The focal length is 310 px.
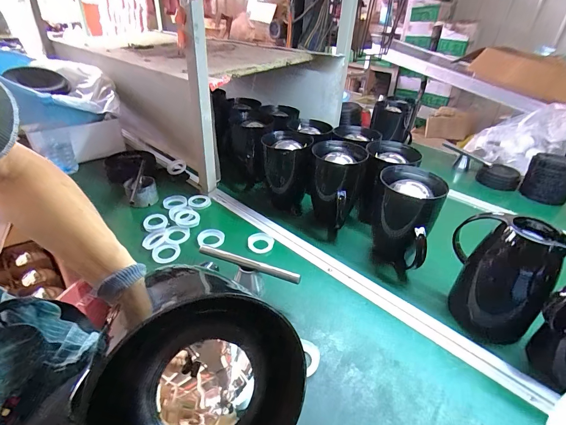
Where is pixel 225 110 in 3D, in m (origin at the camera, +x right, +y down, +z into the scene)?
(-0.173, -0.309, 0.944)

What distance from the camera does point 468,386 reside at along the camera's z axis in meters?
0.464

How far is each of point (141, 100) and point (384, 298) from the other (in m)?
0.996

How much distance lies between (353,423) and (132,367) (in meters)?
0.335

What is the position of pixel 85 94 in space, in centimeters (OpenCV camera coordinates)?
(-60.6, -36.2, 96.1)

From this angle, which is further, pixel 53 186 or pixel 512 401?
pixel 512 401

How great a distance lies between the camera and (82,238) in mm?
353

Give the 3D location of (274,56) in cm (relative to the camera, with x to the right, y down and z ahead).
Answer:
(-2.8, -53.6, 107.5)

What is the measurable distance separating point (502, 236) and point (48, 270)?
1185 mm

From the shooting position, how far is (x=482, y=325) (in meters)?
0.557

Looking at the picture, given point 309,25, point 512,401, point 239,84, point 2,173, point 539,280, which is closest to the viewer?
point 2,173

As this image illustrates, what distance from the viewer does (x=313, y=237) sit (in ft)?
2.483

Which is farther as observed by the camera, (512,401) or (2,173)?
(512,401)

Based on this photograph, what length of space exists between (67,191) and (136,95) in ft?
2.806

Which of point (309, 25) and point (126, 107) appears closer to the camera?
point (126, 107)

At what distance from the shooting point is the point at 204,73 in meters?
0.698

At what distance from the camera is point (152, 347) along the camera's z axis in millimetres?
213

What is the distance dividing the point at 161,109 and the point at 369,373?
3.055ft

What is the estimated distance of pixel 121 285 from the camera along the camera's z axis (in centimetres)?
34.9

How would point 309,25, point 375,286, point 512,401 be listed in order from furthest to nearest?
point 309,25 → point 375,286 → point 512,401

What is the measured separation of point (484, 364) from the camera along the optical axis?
1.634 ft

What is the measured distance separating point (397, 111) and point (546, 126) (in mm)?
1022

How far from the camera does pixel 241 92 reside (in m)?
1.388
